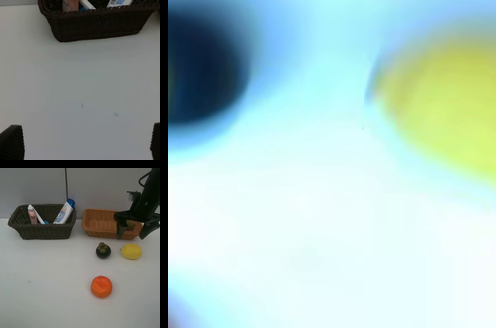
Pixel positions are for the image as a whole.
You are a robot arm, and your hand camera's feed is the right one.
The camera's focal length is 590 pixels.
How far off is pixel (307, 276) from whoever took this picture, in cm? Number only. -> 28.3
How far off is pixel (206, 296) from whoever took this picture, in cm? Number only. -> 28.6
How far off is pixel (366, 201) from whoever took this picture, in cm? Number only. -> 27.0
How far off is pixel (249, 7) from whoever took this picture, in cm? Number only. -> 24.3
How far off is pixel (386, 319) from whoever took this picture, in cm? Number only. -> 29.0
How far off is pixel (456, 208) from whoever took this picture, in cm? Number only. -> 27.0
